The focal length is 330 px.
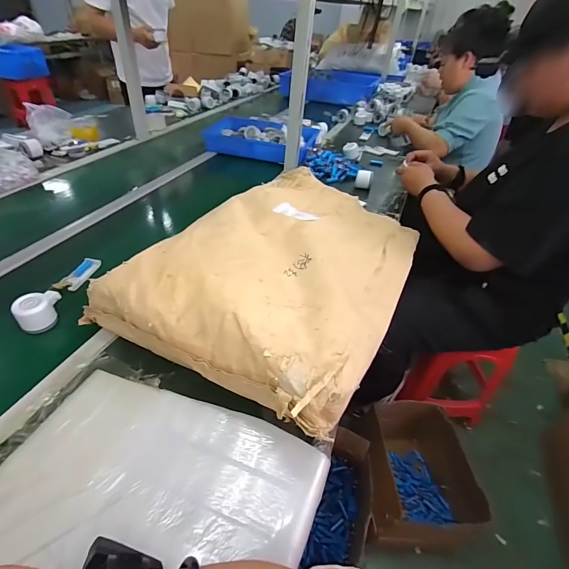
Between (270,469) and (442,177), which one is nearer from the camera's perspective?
(270,469)

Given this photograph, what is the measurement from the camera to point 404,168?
104.4 centimetres

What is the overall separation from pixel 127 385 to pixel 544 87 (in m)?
1.076

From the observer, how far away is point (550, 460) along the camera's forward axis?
3.710 feet

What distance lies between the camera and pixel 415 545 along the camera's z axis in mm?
983

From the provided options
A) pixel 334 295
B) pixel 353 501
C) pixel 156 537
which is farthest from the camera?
pixel 353 501

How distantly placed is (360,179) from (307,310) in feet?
2.502

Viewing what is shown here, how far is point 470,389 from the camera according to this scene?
1433mm

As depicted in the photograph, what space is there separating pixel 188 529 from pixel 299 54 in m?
1.172

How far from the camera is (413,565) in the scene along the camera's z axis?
972mm

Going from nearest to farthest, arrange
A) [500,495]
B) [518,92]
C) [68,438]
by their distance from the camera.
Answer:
[68,438]
[518,92]
[500,495]

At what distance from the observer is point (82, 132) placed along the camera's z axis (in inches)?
52.57

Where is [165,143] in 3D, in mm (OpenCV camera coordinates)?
(-589, -692, 1617)

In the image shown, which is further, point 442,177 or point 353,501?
point 442,177

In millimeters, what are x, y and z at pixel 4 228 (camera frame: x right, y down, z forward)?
(-847, -168, 950)

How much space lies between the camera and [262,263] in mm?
601

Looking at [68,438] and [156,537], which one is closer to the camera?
[156,537]

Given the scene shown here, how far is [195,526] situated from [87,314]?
1.234 ft

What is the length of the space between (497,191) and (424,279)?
0.280 m

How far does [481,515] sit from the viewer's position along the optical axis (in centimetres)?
88.8

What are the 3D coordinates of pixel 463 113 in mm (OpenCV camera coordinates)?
(668, -641, 1305)

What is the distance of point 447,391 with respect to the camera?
138.7 cm

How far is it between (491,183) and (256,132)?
33.15 inches
